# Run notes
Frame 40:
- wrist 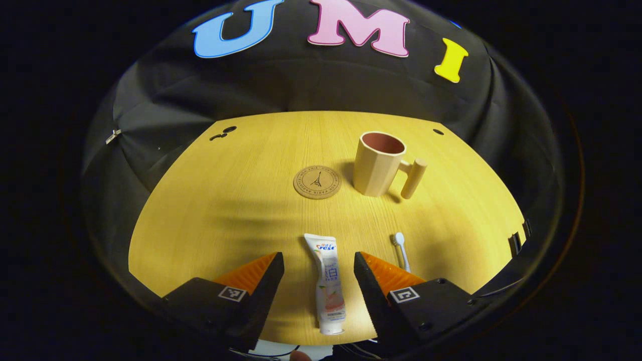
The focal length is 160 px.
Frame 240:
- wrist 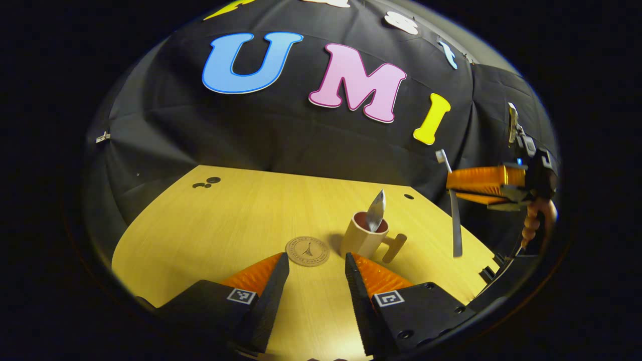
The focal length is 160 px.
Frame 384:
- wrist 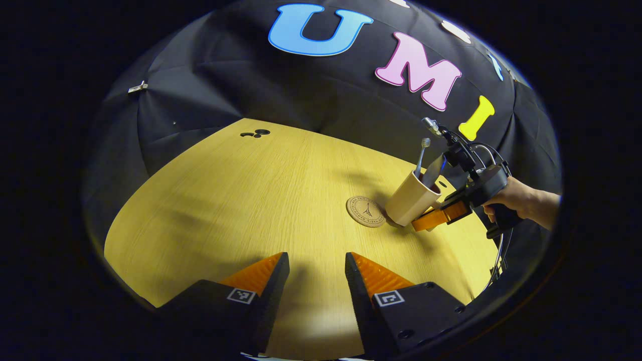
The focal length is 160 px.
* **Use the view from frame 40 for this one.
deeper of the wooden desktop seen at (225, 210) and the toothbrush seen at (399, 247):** the wooden desktop
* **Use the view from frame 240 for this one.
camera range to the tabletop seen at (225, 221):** 12.8 inches
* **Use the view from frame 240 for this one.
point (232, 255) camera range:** 9.6 inches
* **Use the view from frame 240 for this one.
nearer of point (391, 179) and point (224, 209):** point (224, 209)
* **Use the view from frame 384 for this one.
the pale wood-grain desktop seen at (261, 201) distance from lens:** 10.2 inches
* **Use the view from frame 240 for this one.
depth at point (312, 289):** 8.6 inches
